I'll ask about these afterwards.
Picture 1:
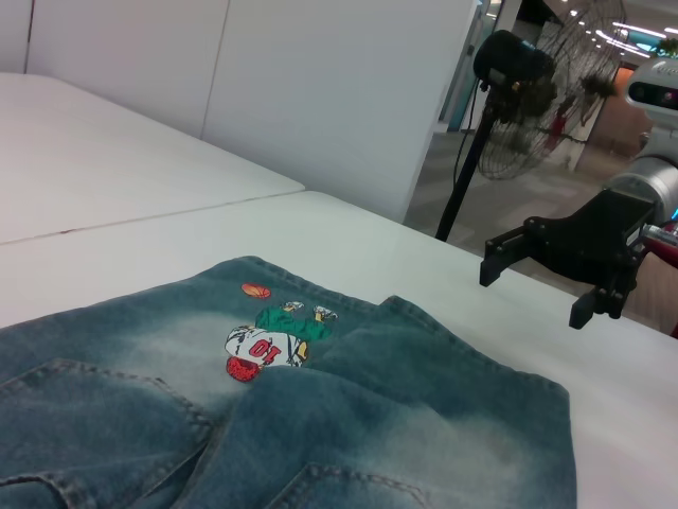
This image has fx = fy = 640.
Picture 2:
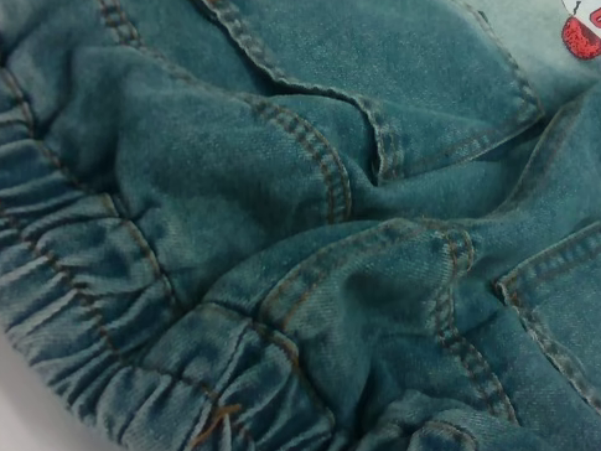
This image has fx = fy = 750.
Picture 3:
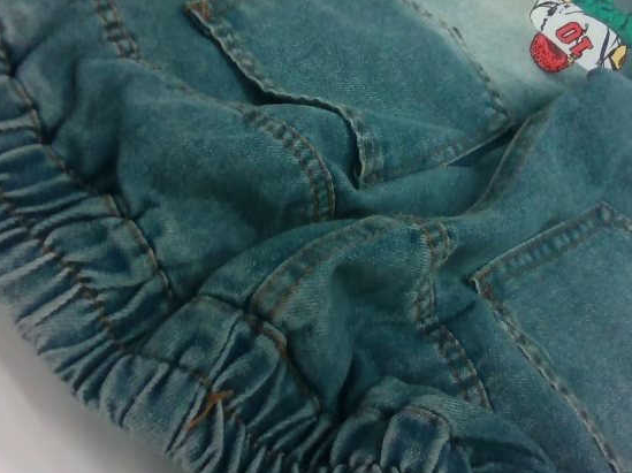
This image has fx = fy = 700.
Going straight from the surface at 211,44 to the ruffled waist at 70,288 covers 11.7cm.
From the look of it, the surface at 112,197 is 21.7cm from the camera.
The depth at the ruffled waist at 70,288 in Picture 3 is 19.8cm.
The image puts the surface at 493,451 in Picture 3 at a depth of 21.4cm.
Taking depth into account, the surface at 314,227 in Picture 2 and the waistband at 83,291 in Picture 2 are 7.3cm apart.
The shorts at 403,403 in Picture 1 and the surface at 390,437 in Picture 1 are 4.4cm apart.
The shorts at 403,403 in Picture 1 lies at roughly 45.6cm from the camera.
